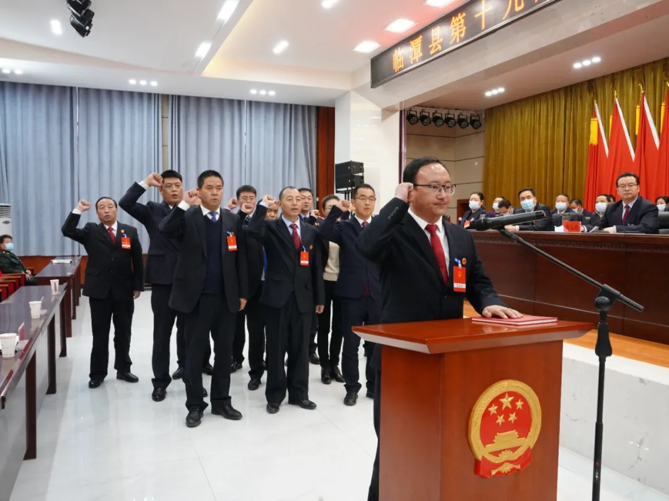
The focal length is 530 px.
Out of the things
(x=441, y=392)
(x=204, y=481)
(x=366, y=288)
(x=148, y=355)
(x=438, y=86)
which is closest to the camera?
(x=441, y=392)

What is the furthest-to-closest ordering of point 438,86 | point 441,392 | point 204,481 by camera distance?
point 438,86
point 204,481
point 441,392

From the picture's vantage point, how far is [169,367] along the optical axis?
12.5 feet

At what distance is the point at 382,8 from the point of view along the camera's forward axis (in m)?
5.99

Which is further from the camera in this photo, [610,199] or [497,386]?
[610,199]

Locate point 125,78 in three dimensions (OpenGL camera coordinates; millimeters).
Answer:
(-3206, 2641, -8086)

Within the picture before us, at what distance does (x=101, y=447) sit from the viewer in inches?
106

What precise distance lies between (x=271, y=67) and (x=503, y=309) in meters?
7.45

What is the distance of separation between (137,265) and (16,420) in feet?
6.05

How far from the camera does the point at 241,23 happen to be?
21.2ft

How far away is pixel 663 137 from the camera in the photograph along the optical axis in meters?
7.63

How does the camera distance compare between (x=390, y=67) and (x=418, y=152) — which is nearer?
(x=390, y=67)

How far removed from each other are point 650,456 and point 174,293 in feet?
8.13

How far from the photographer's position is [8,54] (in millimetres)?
6984

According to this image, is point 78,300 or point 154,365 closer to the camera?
point 154,365

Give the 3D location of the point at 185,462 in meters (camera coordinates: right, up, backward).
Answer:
(-0.71, -1.02, -2.53)

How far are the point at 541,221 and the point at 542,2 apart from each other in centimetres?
203

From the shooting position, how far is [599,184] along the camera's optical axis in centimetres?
864

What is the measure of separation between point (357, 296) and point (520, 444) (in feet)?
6.77

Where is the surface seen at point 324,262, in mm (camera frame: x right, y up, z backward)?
(-76, -88, -3924)

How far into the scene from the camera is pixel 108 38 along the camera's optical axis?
6.36m

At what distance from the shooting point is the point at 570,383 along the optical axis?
2746mm

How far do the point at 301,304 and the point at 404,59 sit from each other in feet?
15.3
